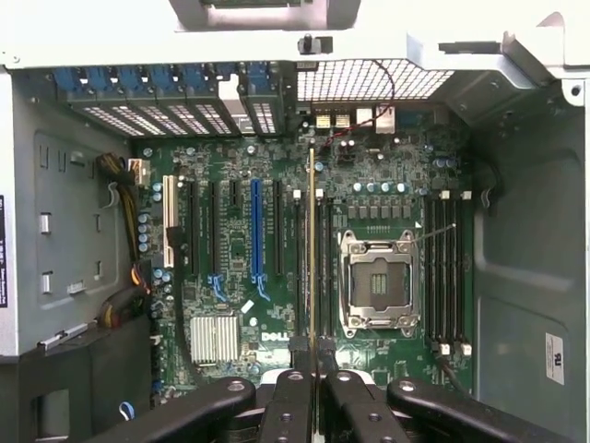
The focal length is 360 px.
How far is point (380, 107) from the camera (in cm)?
31.8
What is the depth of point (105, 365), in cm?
25.3
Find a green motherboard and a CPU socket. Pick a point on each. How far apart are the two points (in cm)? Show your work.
Green motherboard: at (236, 193), depth ≈ 34.0 cm
CPU socket: at (378, 269), depth ≈ 34.6 cm
Offset across the image ≈ 15.3 cm
Depth offset = 34.6 - 34.0 = 0.6 cm
Straight-line distance = √(offset across the image² + depth offset²) = √(15.3² + 0.6²) = 15.3 cm
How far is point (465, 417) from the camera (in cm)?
8.7
